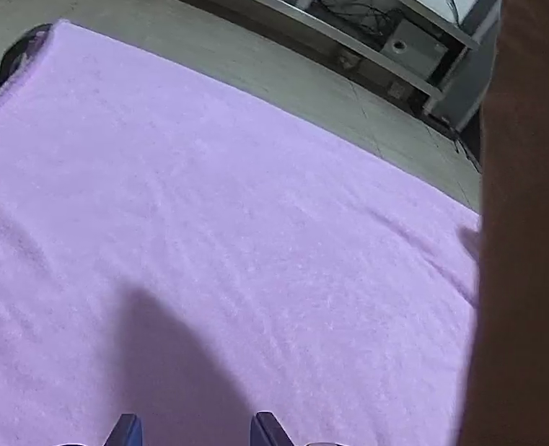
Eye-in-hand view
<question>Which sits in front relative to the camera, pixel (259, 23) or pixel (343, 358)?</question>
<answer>Pixel (343, 358)</answer>
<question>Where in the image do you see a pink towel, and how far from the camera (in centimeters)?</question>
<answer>(172, 237), 36 centimetres</answer>
